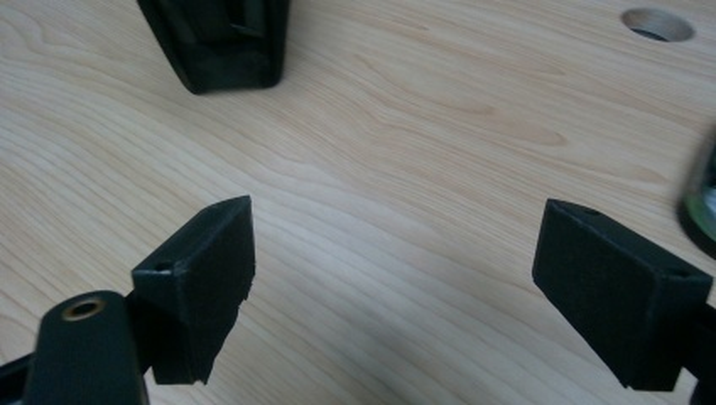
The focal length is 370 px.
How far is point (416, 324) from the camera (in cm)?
14.3
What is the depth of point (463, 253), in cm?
16.1
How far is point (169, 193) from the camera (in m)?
0.179
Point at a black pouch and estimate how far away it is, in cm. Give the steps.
Pixel: (218, 41)
Edges: (161, 47), (284, 47)
Span in pixels = 284 - 161 = 123 px
Real span ≈ 6.5 cm
Depth = focal length × real span / span in pixels = 370 × 6.5 / 123 = 19.6 cm
